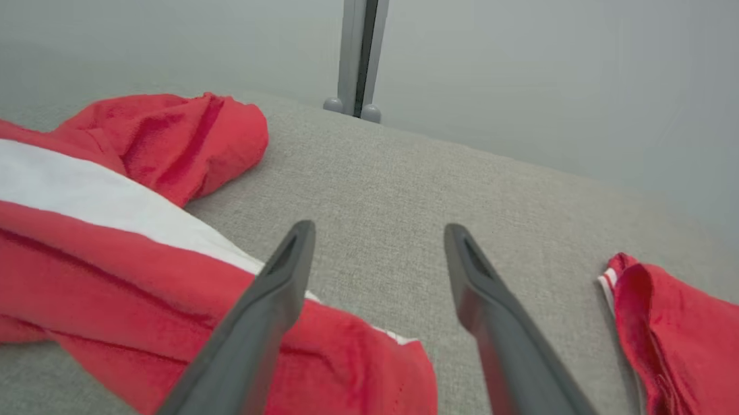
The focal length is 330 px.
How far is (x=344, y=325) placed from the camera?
0.148 m

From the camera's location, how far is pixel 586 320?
0.197 metres

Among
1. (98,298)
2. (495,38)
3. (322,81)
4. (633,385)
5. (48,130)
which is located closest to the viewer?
(98,298)

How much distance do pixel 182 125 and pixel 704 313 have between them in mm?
329

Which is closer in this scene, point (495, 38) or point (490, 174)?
point (490, 174)

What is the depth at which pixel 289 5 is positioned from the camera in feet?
1.837

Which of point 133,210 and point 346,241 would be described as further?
point 346,241

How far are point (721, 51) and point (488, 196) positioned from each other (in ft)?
1.705

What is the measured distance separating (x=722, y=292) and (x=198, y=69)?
0.820 m

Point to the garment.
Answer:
(121, 244)

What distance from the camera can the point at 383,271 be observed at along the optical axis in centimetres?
19.8

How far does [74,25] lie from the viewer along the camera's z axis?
656mm

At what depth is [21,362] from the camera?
13.9cm

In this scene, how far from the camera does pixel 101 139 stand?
0.640 ft

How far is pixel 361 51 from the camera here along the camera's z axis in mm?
602

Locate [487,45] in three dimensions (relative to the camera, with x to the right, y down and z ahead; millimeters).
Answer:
(193, -265, 536)

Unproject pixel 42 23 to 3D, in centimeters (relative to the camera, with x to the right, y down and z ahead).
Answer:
(-66.6, -37.4, 66.7)

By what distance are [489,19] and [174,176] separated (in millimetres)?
514
